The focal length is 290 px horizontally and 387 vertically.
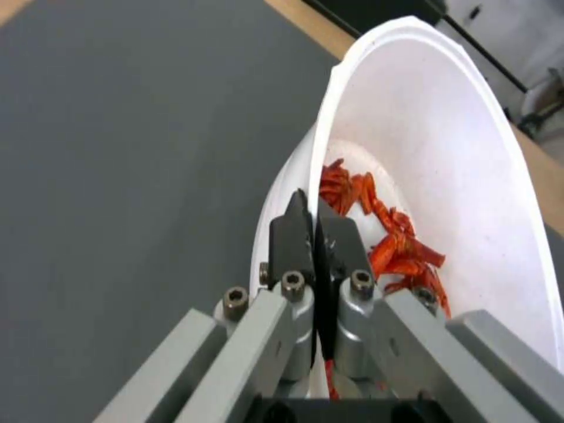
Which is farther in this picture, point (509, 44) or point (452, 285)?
point (509, 44)

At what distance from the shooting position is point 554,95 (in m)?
1.65

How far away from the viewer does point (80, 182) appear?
7.84 inches

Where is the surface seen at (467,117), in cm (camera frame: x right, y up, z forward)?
(15.0, 5.7, 22.6)

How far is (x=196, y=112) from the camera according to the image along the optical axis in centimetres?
26.5

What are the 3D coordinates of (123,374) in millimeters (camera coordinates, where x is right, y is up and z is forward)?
(-96, -74, 171)

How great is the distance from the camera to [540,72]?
2585 mm

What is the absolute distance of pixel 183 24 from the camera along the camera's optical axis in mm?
300

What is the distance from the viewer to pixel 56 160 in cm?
19.7

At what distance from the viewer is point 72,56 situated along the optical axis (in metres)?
0.23

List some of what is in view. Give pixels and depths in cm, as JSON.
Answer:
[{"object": "bowl", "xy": [470, 175], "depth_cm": 23.7}]

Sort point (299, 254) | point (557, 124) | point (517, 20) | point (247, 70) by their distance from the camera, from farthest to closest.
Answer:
1. point (517, 20)
2. point (557, 124)
3. point (247, 70)
4. point (299, 254)

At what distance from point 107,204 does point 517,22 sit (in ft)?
10.94

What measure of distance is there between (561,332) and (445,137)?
0.13 meters

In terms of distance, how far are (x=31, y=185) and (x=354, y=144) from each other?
0.789 feet

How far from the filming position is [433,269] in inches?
9.81

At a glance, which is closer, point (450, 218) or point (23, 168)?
point (23, 168)

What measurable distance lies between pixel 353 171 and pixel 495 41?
3.19m
